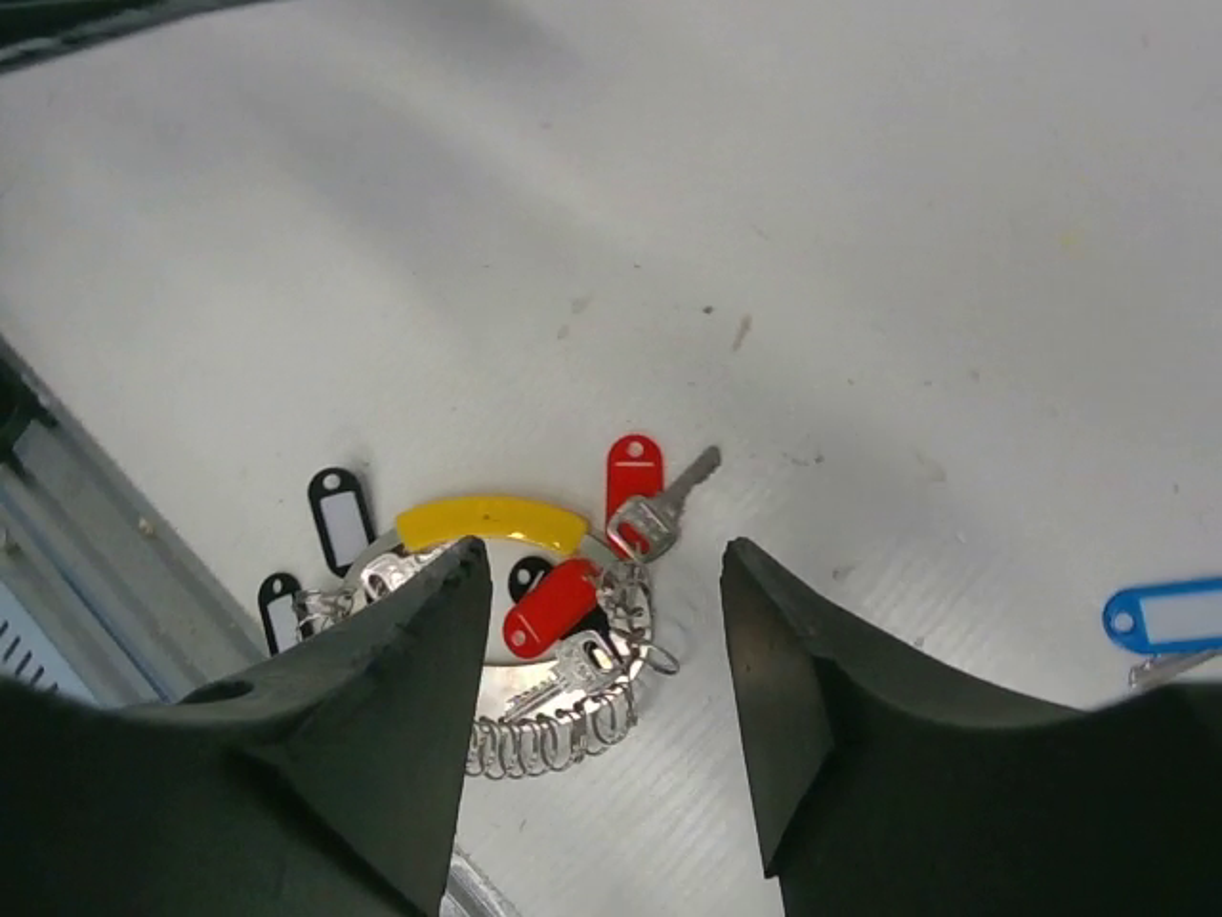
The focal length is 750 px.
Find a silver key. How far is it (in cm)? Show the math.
Position in the image: (655, 516)
Opposite edges: (624, 549), (720, 453)
Size in the image = sqrt((720 - 624)^2 + (549 - 453)^2) = 136 px
Real size ≈ 5.2 cm
Depth = focal length * real size / size in the image = 750 * 5.2 / 136 = 28.7 cm
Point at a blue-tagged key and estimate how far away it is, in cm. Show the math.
Position in the image: (1169, 616)
Opposite edges: (1160, 585), (1167, 652)
Size in the image = sqrt((1167 - 1160)^2 + (652 - 585)^2) = 67 px
Real size ≈ 2.2 cm
Depth = focal length * real size / size in the image = 750 * 2.2 / 67 = 24.6 cm
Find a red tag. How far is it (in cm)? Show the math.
Position in the image: (562, 600)
Opposite edges: (509, 649), (597, 566)
Size in the image = sqrt((597 - 509)^2 + (649 - 566)^2) = 121 px
Real size ≈ 5.0 cm
Depth = focal length * real size / size in the image = 750 * 5.0 / 121 = 31.0 cm
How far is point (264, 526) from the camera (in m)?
0.339
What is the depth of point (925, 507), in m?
0.268
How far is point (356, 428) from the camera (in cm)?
33.0
